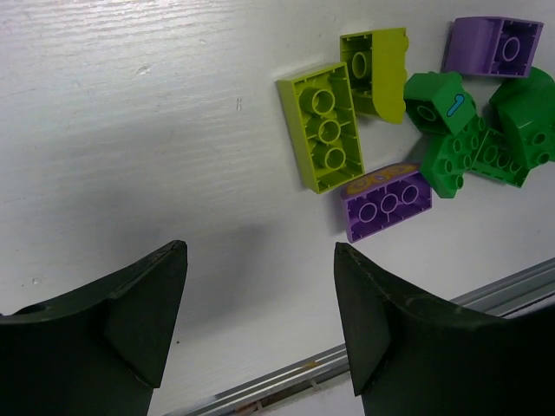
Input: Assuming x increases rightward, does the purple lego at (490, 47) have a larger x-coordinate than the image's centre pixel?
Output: Yes
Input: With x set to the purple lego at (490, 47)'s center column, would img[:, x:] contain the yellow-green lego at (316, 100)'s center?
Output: No
